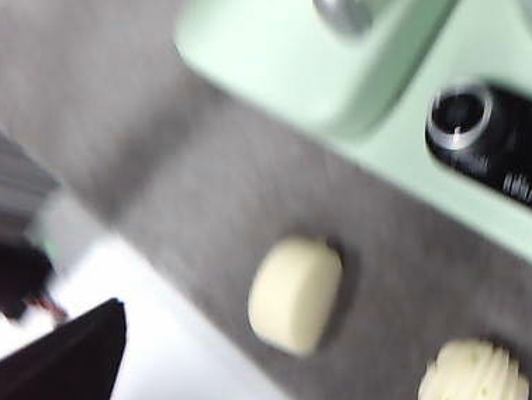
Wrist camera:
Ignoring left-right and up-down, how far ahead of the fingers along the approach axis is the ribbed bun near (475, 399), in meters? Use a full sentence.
For the fingertips to be even with the ribbed bun near (475, 399), the arm must advance 0.134 meters.
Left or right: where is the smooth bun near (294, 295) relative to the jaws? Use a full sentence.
To bring the tool in line with the smooth bun near (294, 295), nudge it left.
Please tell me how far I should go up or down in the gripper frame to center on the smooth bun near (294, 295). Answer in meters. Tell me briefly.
It's 0.127 meters down in the gripper's frame.
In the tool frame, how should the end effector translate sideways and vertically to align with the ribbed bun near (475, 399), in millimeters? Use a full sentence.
Move the gripper 60 millimeters to the right and 138 millimeters down.
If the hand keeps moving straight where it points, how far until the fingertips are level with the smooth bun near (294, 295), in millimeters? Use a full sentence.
Moving straight along its axis, the tool tip reaches the level of the smooth bun near (294, 295) after 204 millimeters.
